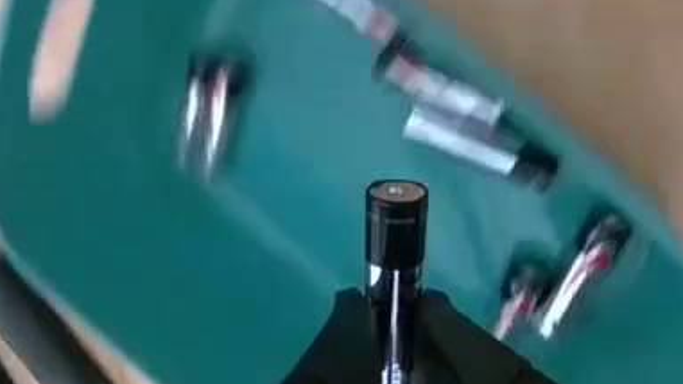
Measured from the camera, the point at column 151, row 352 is 200 mm away.
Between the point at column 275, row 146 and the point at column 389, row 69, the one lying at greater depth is the point at column 275, row 146.
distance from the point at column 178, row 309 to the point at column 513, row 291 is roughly 122 mm
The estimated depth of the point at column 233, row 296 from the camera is 228 mm.
